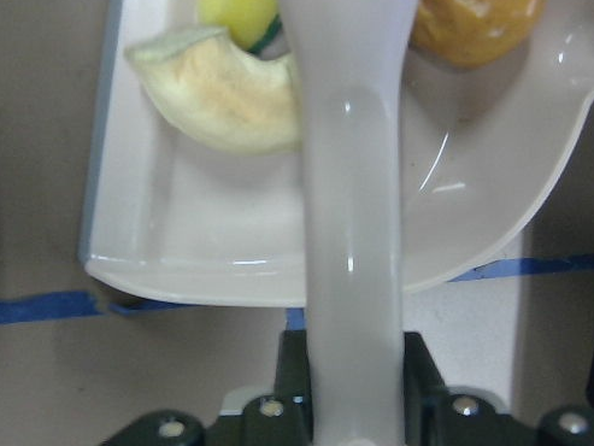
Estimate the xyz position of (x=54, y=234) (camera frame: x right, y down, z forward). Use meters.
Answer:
(-0.085, 0.004, 0.201)

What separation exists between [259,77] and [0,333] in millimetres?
126

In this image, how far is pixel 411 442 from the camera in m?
0.127

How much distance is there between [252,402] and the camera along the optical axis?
0.112m

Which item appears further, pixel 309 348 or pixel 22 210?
pixel 22 210

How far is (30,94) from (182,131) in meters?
0.053

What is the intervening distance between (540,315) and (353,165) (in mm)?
238

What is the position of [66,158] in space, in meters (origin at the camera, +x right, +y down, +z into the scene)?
(-0.081, -0.023, 0.201)

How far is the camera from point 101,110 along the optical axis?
0.672 ft

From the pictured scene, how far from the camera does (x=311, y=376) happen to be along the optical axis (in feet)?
0.444

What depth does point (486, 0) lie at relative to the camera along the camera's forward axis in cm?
19.8

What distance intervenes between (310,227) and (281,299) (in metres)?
0.073

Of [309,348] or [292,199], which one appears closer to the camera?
[309,348]

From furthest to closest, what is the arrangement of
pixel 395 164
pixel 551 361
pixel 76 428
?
pixel 551 361
pixel 76 428
pixel 395 164

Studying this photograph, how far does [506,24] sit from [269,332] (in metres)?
0.153

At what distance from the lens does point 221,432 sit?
4.30 inches

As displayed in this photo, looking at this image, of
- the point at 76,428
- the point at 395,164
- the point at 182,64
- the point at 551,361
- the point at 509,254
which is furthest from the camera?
the point at 551,361

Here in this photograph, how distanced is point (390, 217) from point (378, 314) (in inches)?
0.91

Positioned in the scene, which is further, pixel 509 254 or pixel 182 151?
pixel 509 254

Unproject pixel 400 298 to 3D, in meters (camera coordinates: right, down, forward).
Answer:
(0.025, 0.018, 0.136)

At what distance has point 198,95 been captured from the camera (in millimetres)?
193

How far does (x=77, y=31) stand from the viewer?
0.200 meters

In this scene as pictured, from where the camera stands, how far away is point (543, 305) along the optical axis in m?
0.324
